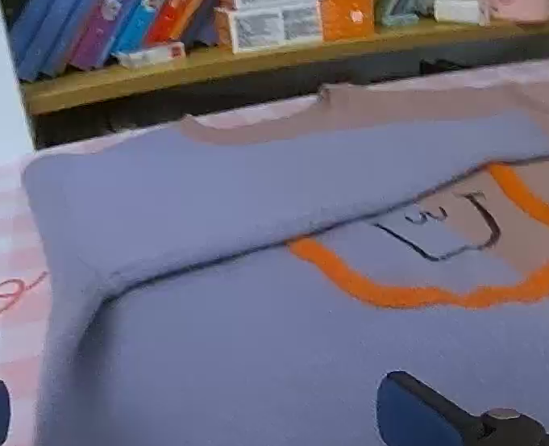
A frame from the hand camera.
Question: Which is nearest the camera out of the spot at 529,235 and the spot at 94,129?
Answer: I'd say the spot at 529,235.

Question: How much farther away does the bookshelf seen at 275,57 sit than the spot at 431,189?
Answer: Something like 21.7 cm.

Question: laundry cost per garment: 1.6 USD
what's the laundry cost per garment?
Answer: 1.6 USD

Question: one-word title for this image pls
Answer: Garment

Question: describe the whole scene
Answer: A bluish-purple garment with a dusty-pink neckline and an orange curved design lies on a pink and white surface, with its top edge folded over. Behind it is a wooden shelf holding books and boxes. Dark gripper parts show at the bottom edge.

